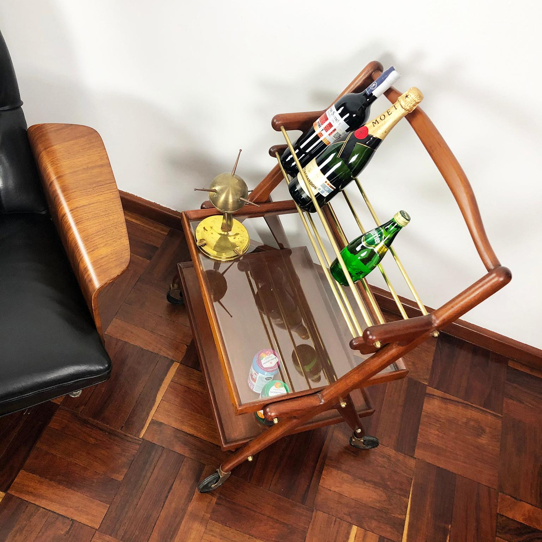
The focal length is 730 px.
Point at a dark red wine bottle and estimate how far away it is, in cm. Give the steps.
Location: (337, 121)
Opposite edges: (283, 167), (396, 71)
Span in the image = sqrt((396 - 283)**2 + (167 - 71)**2) = 148 px
Actual span ~ 26.4 cm
Distance = focal length * actual span / span in the image = 730 * 26.4 / 148 = 130.2 cm
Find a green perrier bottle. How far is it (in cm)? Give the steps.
Location: (368, 249)
Opposite edges: (335, 279), (407, 213)
Span in the image = sqrt((407 - 335)**2 + (279 - 213)**2) = 98 px
Actual span ~ 18.0 cm
Distance = focal length * actual span / span in the image = 730 * 18.0 / 98 = 134.1 cm
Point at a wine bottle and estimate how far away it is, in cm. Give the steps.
Location: (349, 155)
Opposite edges: (296, 203), (419, 91)
Span in the image = sqrt((419 - 296)**2 + (203 - 91)**2) = 166 px
Actual span ~ 30.0 cm
Distance = focal length * actual span / span in the image = 730 * 30.0 / 166 = 131.9 cm
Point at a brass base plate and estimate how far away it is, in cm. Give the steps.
Location: (221, 239)
Opposite edges: (195, 232), (248, 246)
Span in the image = sqrt((248 - 195)**2 + (246 - 232)**2) = 55 px
Actual span ~ 11.0 cm
Distance = focal length * actual span / span in the image = 730 * 11.0 / 55 = 146.0 cm
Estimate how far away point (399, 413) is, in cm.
170.8
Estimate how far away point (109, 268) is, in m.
1.221
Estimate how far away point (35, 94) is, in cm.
164.8
